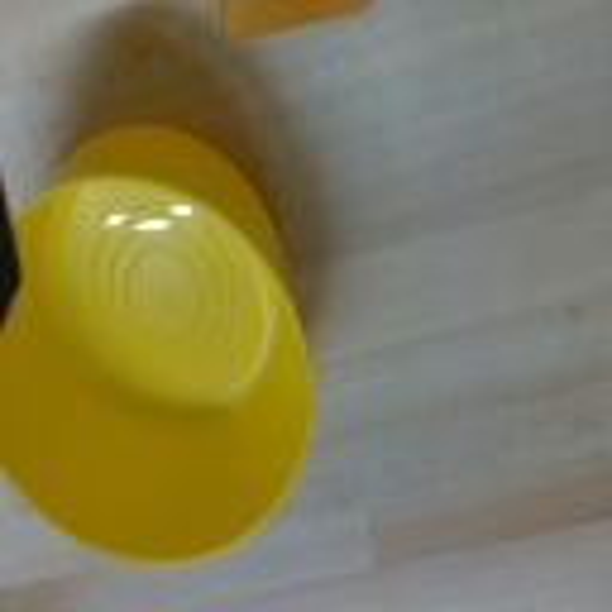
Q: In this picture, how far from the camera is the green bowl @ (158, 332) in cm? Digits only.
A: can't see any green bowl
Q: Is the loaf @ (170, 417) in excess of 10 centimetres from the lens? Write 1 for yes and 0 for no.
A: not in the image
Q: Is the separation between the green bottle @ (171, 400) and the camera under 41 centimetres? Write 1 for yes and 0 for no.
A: no green bottle in view
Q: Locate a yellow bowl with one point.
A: (155, 337)
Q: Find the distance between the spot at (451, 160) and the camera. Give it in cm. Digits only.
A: 21.2
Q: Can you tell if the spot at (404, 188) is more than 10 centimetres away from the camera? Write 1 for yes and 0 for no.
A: 1
